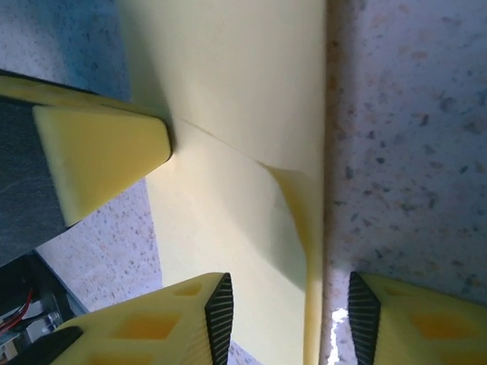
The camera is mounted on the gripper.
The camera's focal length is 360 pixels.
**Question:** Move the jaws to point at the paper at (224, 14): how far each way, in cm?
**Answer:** left: 1.8; up: 6.5

